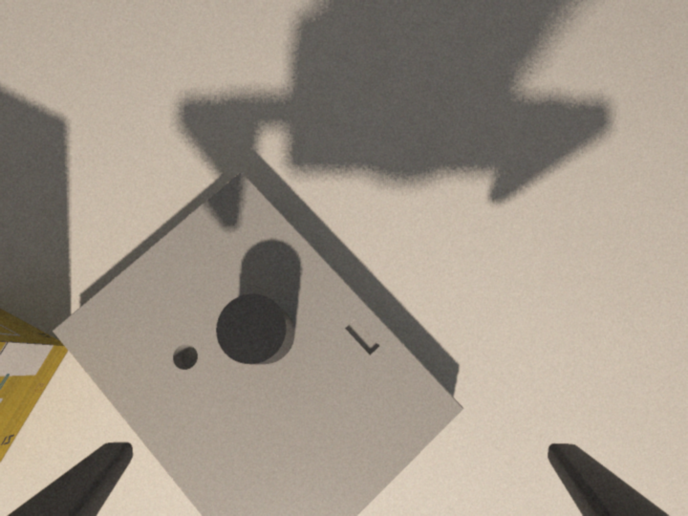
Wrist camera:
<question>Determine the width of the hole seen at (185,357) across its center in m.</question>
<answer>0.010 m</answer>
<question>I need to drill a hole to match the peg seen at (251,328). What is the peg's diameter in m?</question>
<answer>0.023 m</answer>
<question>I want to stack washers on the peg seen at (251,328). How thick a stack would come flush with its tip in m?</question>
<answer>0.031 m</answer>
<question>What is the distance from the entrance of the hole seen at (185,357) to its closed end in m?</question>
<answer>0.012 m</answer>
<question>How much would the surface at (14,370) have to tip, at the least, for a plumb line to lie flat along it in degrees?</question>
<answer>0 deg</answer>
